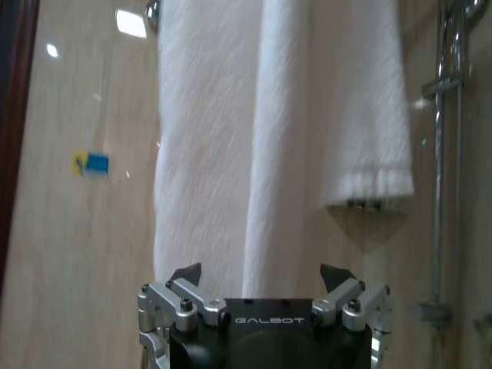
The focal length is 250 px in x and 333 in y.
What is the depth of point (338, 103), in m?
0.23
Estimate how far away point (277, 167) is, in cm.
19.7
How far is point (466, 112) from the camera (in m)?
0.73
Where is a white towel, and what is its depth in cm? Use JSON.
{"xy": [284, 111], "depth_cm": 19.7}
